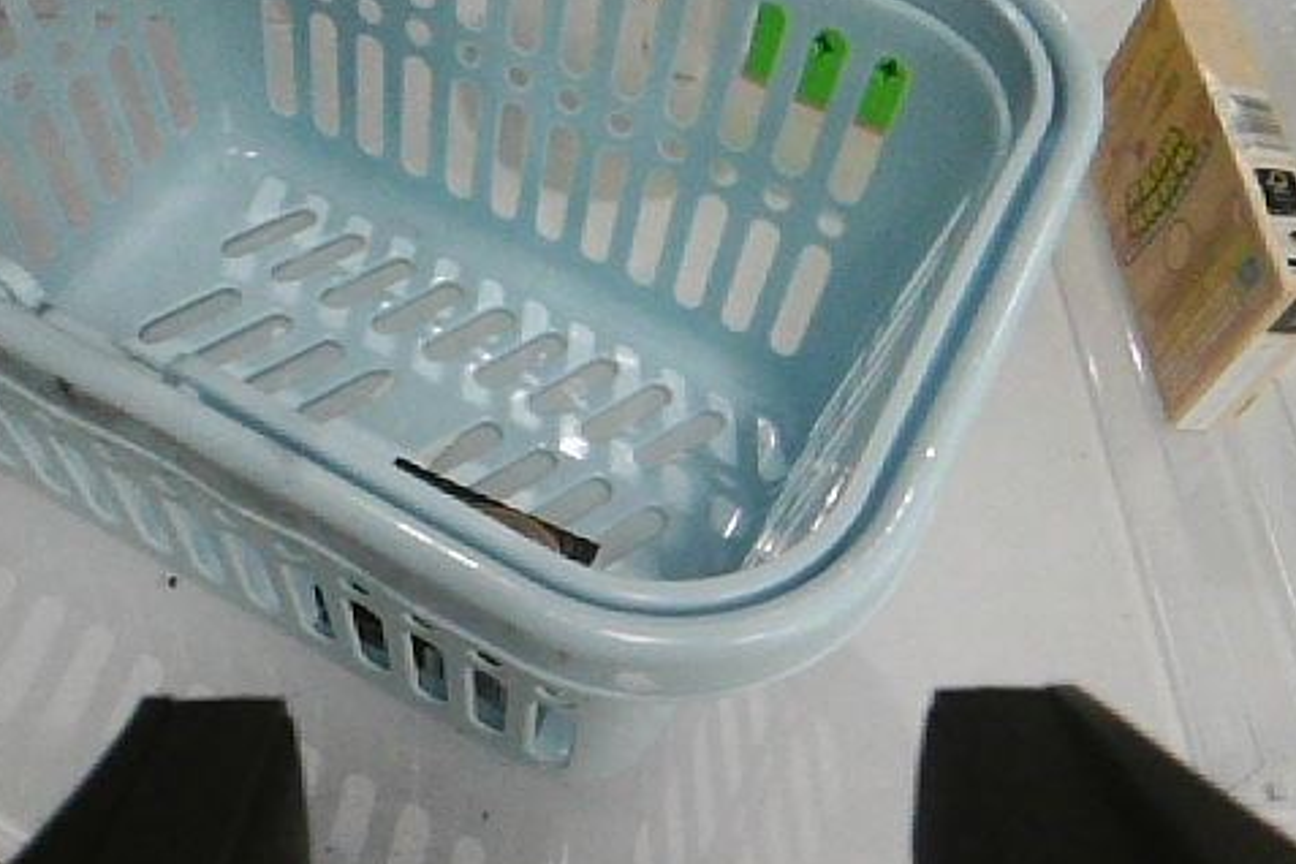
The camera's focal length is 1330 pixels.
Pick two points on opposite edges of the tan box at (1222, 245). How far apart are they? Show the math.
Physical size ≈ 15.7 cm
Edge pixels: (1146, 3), (1266, 381)
Size in pixels = sqrt((1266 - 1146)^2 + (381 - 3)^2) = 397 px
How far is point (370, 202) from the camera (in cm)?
51.2
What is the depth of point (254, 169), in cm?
51.7
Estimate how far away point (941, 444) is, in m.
0.265
